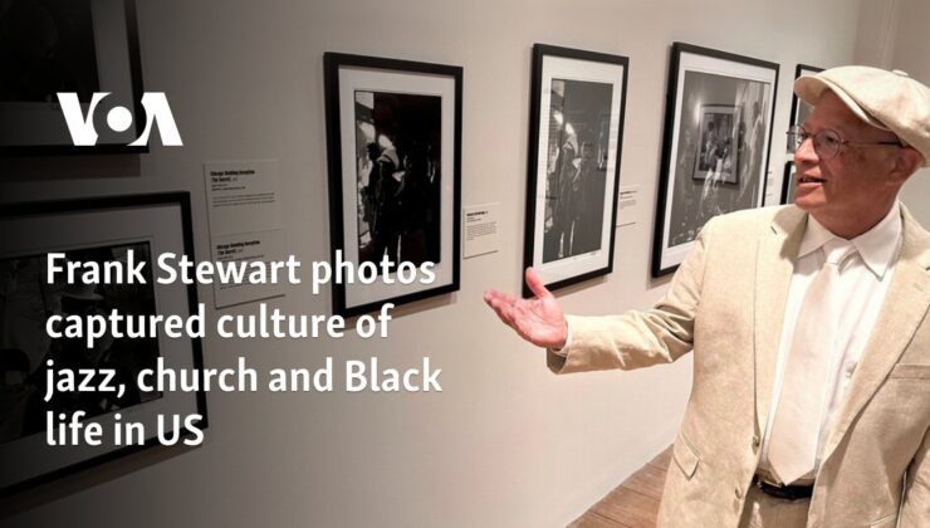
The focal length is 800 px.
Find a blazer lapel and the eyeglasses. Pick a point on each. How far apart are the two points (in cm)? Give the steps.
Blazer lapel: at (772, 299), depth ≈ 143.9 cm
Eyeglasses: at (826, 141), depth ≈ 137.3 cm
Gap across the image ≈ 28.2 cm
Depth gap = 143.9 − 137.3 = 6.6 cm
Straight-line distance = √(gap across the image² + depth gap²) = √(28.2² + 6.6²) = 29.0 cm
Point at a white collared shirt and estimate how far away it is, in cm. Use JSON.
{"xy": [852, 319], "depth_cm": 139.5}
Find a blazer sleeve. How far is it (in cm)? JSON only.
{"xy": [640, 326], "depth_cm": 158.6}
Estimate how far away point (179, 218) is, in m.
1.359
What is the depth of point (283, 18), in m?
1.446
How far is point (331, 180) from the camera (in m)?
1.564
